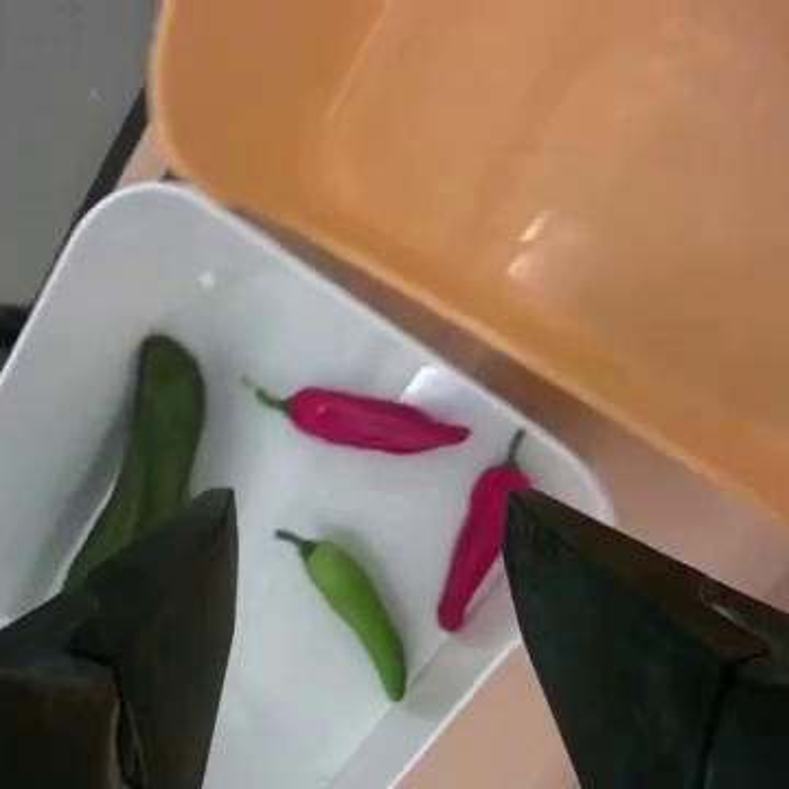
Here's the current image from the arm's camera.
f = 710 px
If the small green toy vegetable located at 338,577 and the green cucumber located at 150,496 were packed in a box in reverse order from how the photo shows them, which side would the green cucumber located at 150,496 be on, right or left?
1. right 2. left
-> 1
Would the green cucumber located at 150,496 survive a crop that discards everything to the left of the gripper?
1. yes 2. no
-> 2
